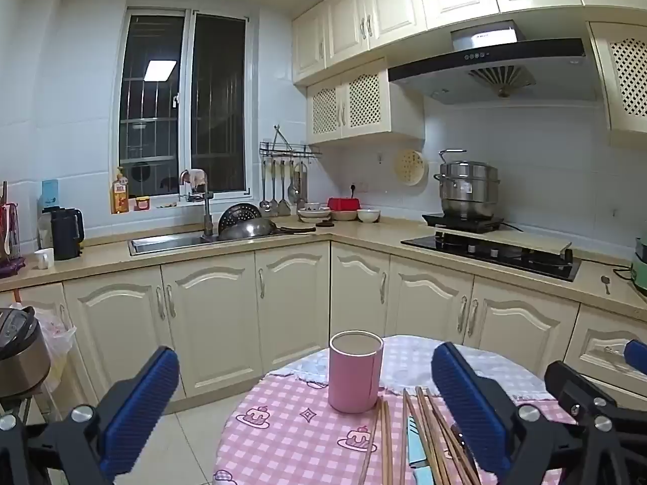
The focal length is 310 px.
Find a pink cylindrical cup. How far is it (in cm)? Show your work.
Location: (355, 390)
Edge pixels: (328, 371), (380, 372)
Size in the image = sqrt((380 - 328)^2 + (372 - 371)^2) = 52 px
Physical size: about 7.6 cm
Depth = focal length * physical size / size in the image = 310 * 7.6 / 52 = 45.3 cm
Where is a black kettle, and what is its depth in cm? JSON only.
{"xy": [65, 220], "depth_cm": 106.8}
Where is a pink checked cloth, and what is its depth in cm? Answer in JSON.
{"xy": [291, 456], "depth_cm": 35.0}
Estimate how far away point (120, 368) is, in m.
1.11
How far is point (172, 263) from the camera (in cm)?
118.1
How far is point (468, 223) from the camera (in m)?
1.11
